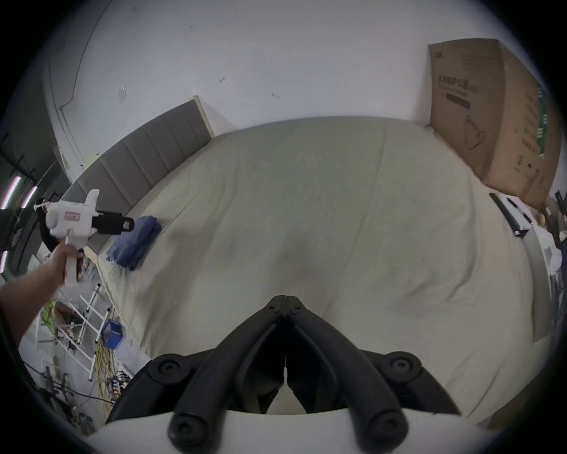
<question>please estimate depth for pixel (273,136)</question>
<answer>71.0 cm</answer>
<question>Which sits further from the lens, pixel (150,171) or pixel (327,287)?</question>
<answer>pixel (150,171)</answer>
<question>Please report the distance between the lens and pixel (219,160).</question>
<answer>66.5 cm</answer>
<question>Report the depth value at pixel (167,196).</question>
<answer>58.5 cm</answer>
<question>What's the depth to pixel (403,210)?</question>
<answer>27.5 cm</answer>
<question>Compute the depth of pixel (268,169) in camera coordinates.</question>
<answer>48.3 cm</answer>
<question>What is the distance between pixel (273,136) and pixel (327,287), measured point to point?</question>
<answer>71.0 cm</answer>
